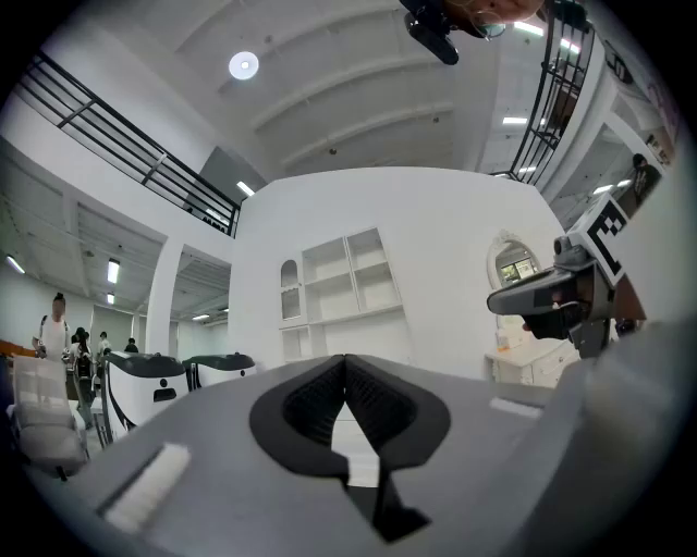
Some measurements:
whether the spot at pixel <300, 146> is farther from the viewer than the spot at pixel <290, 319>
Reply YES or NO. YES
How far does the camera sit from the spot at pixel <459, 298>, in m? Reply in plain English. From where the picture was taken, the spot at pixel <459, 298> is about 1.13 metres away.
What distance is the spot at pixel <341, 247> from the camera at, in m? Reply in plain English. Seen from the camera, the spot at pixel <341, 247> lies at a depth of 1.49 metres.
Ranking the spot at pixel <400, 233> and the spot at pixel <228, 165> by distance from the camera, which comes out farther? Reply in plain English. Comparing the spot at pixel <228, 165> and the spot at pixel <400, 233>, the more distant object is the spot at pixel <228, 165>.
distance from the spot at pixel <300, 146> to the spot at pixel <290, 319>, in m? Reply in plain English. A string stretched from the spot at pixel <300, 146> to the spot at pixel <290, 319> would measure 4.92 metres.
